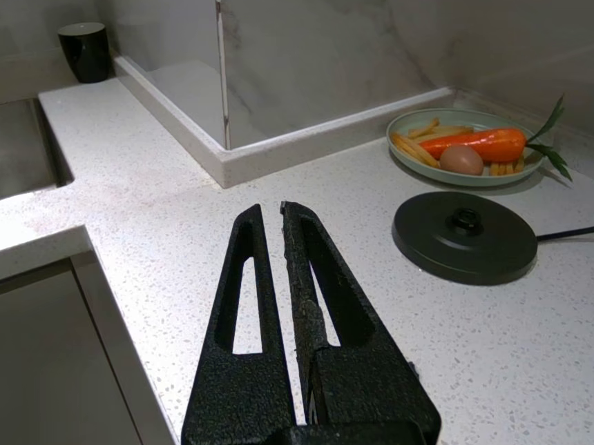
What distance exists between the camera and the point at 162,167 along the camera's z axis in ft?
1.940

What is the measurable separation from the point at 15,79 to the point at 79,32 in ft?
0.583

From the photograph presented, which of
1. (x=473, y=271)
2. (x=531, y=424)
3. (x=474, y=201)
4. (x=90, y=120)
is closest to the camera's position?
(x=531, y=424)

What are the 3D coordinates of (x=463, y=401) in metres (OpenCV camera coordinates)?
(0.121, 0.133, 0.340)

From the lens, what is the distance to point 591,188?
1.901 feet

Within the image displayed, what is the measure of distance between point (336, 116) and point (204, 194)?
212 millimetres

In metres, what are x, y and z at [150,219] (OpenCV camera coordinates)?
(-0.171, -0.004, 0.501)

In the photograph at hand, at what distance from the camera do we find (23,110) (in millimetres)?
806

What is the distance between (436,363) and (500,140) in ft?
1.067

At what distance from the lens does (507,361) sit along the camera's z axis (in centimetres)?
37.1

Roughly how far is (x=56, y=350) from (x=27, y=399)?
0.316ft

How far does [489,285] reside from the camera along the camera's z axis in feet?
1.440

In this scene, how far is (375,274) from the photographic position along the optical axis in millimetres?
443

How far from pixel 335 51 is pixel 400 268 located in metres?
0.284

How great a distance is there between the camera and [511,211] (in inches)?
19.97

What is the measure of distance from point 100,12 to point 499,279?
0.864m

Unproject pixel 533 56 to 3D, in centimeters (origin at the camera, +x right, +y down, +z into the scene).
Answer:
(30.9, -21.9, 63.0)

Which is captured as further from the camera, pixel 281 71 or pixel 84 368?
pixel 84 368

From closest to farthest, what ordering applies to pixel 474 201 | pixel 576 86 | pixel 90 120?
1. pixel 474 201
2. pixel 576 86
3. pixel 90 120

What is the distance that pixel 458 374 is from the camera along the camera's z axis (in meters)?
0.359

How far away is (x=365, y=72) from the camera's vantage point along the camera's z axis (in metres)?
0.605

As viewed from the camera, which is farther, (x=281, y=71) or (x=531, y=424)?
(x=281, y=71)

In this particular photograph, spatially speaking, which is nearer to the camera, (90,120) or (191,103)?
(191,103)
